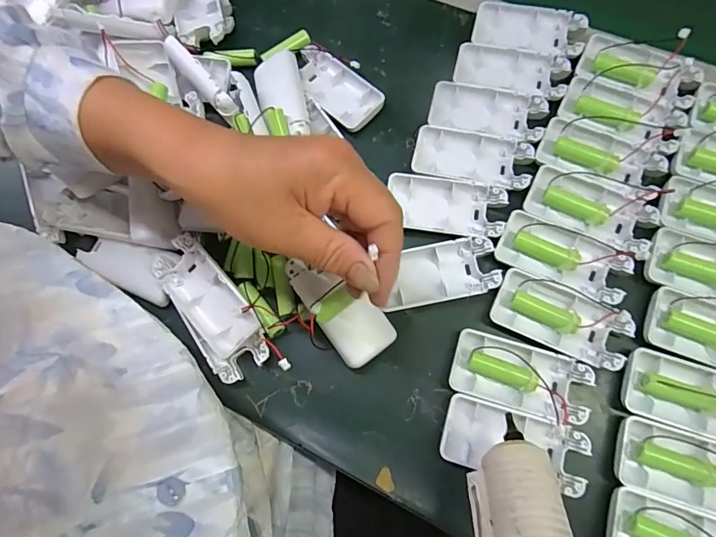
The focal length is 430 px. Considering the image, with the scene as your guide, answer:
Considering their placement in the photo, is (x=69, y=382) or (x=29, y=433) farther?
(x=69, y=382)

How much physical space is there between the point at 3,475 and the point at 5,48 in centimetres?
21.4

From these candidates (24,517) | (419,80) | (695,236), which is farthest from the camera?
(419,80)

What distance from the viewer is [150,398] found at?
0.791 feet

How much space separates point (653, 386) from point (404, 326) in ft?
0.573

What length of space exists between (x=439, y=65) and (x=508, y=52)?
0.201 feet

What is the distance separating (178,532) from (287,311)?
0.516ft

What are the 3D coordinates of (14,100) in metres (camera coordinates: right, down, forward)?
(-0.189, -0.093, 0.239)

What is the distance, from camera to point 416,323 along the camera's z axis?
0.338 metres

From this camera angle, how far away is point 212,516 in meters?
0.226

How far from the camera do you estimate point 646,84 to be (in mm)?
368

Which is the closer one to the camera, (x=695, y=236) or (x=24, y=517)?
(x=24, y=517)

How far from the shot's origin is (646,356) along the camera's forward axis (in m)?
0.308

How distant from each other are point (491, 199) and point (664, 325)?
0.504 feet

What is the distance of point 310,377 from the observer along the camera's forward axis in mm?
336

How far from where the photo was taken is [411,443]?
0.314m

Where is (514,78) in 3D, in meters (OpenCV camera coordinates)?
(0.140, -0.171, 0.389)

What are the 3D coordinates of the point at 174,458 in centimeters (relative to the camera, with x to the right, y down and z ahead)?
(-10.0, 10.4, 23.6)

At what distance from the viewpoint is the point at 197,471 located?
0.235 meters

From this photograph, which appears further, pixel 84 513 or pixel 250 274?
pixel 250 274

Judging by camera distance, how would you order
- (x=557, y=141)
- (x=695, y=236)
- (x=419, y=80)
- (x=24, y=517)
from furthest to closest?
(x=419, y=80) > (x=557, y=141) > (x=695, y=236) > (x=24, y=517)

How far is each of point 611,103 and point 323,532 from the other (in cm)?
44.4

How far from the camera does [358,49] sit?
1.348 ft
